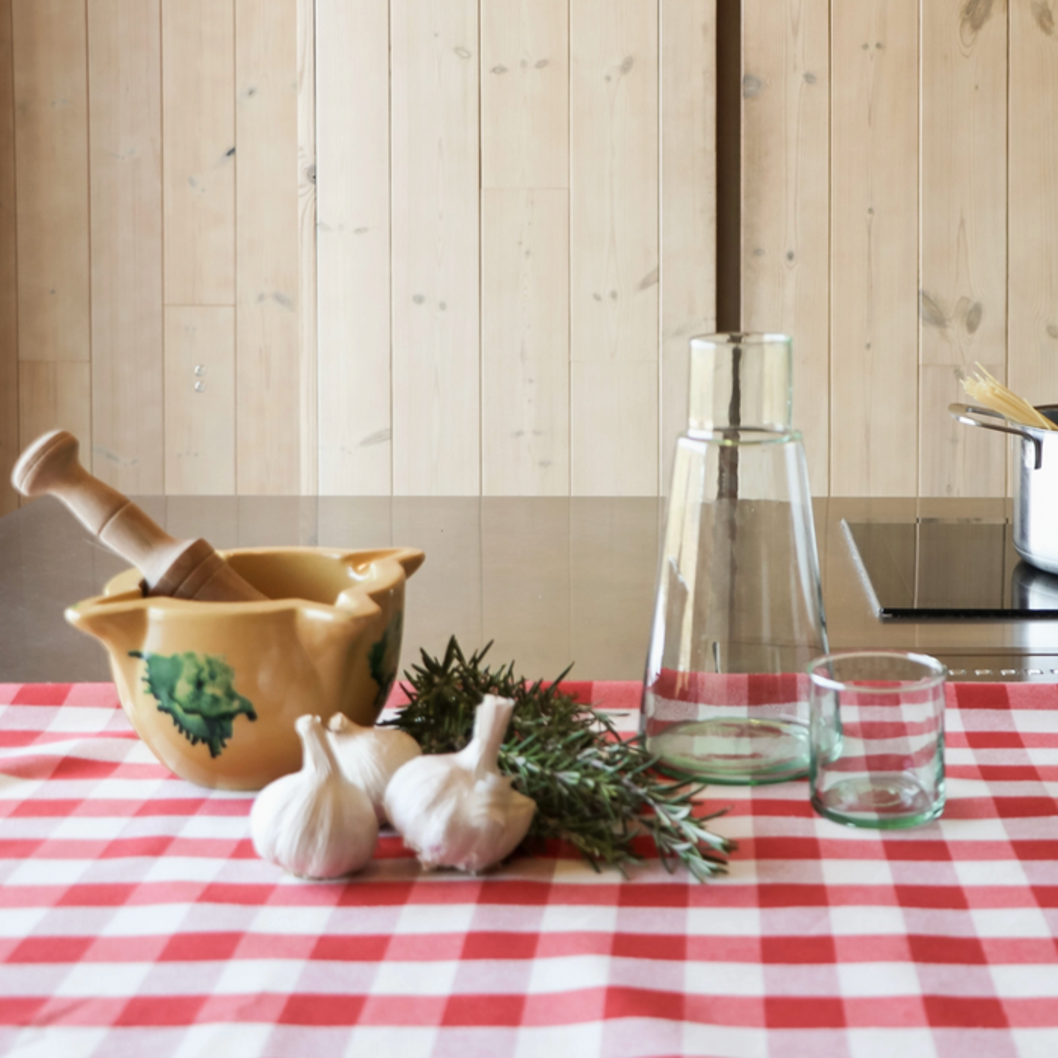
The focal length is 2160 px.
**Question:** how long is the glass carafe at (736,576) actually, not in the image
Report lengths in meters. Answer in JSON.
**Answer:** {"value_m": 0.221}

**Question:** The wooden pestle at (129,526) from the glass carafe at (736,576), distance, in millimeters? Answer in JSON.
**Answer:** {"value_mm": 305}

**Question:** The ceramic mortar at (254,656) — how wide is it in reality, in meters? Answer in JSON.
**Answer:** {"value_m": 0.142}

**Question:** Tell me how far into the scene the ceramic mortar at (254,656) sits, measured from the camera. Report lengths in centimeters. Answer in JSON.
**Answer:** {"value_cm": 102.9}

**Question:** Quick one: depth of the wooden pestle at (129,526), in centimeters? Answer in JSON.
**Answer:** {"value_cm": 108.7}

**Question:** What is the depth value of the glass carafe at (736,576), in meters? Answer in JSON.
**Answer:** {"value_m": 1.067}

